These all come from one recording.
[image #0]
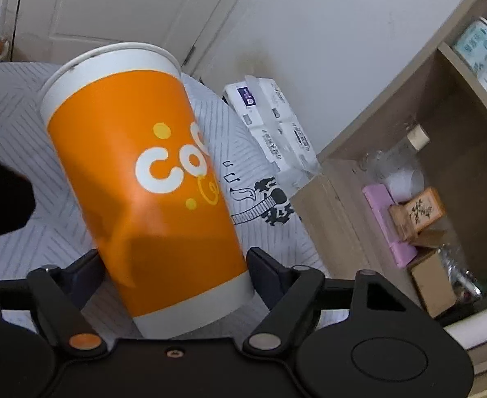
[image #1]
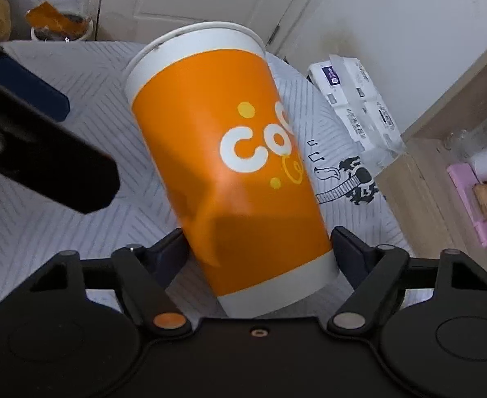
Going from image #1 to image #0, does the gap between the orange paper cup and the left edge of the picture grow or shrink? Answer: shrink
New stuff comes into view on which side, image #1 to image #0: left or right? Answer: right
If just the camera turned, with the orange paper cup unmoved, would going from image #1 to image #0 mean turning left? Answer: no
